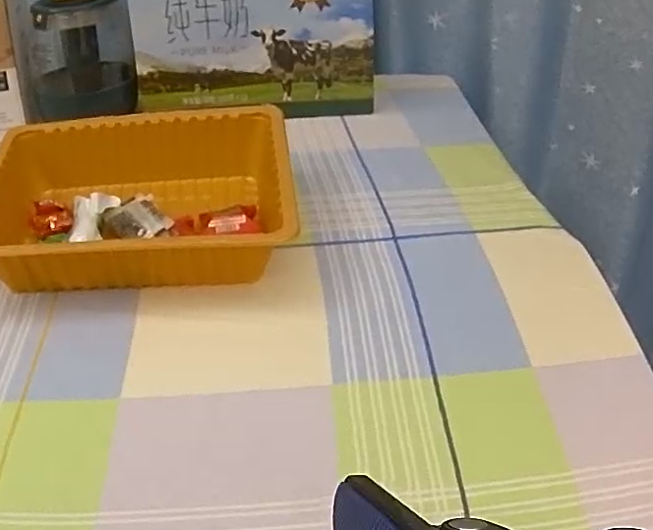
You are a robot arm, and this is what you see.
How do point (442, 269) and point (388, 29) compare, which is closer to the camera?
Point (442, 269).

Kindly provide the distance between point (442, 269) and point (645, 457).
241 mm.

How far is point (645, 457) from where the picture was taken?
453 mm.

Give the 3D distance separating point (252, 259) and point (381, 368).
134 mm.

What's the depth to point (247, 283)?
601 mm.

